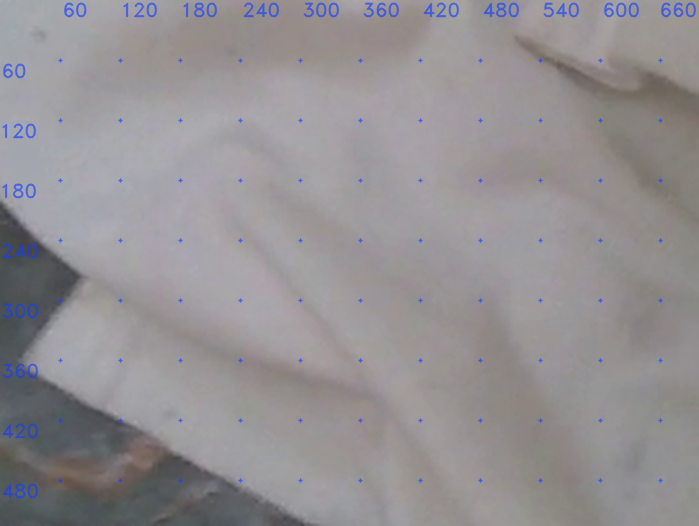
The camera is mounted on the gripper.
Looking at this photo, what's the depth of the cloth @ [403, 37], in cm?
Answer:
roughly 20.0 cm
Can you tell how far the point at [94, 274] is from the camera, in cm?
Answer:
roughly 22.8 cm
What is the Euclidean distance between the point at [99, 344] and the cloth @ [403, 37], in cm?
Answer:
roughly 9.2 cm
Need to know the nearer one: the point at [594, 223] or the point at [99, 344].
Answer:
the point at [594, 223]
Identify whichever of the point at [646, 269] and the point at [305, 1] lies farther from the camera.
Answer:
the point at [305, 1]
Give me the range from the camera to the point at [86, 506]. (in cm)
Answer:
roughly 21.4 cm
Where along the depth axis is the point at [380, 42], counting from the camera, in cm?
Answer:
roughly 20.2 cm
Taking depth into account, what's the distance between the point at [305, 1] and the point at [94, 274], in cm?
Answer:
roughly 7.5 cm
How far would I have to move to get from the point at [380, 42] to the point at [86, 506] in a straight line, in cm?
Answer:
roughly 11.1 cm
